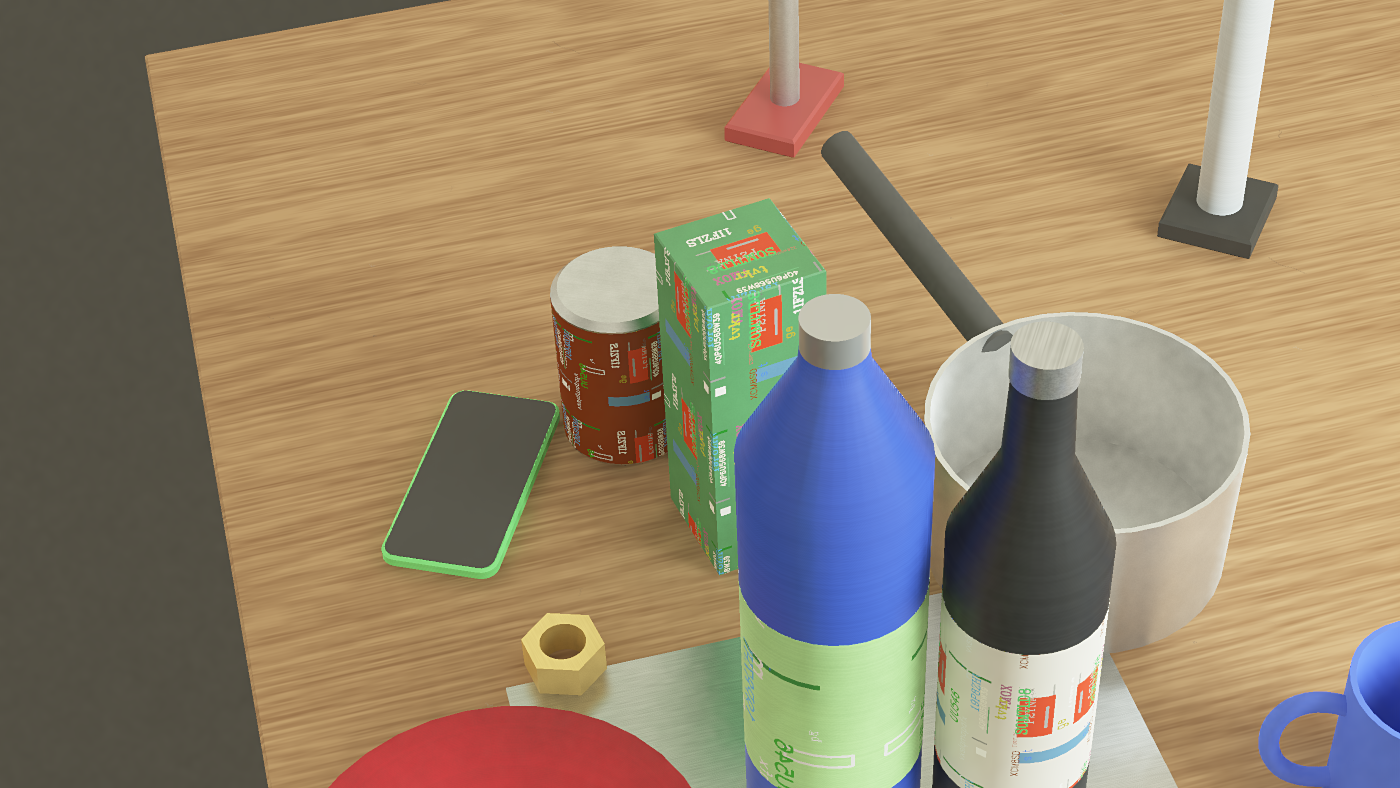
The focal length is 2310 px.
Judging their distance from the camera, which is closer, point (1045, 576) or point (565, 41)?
point (1045, 576)

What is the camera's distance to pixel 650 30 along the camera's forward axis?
166.8 cm

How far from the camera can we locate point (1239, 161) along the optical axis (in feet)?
4.718

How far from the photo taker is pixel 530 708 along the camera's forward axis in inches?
46.54

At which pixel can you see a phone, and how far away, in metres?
(471, 485), 1.323 metres

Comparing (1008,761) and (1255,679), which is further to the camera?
(1255,679)

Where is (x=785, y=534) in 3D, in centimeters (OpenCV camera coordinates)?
(3.7, 6.0, 99.1)

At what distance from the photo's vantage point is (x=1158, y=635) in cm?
122.6

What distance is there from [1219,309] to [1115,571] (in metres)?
0.303

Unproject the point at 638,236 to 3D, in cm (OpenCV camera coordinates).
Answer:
(-4.0, -10.2, 149.6)

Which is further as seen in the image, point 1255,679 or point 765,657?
point 1255,679

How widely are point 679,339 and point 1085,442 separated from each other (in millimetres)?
274

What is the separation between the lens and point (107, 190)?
2861 millimetres

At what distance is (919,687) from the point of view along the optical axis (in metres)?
1.089

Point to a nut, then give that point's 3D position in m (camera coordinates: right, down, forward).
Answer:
[561, 638], at (-0.074, 0.131, 1.234)

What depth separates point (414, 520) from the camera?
1.304 metres

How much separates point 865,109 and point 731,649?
1.621 ft

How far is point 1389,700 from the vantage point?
1145mm

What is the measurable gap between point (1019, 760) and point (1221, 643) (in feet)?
0.647
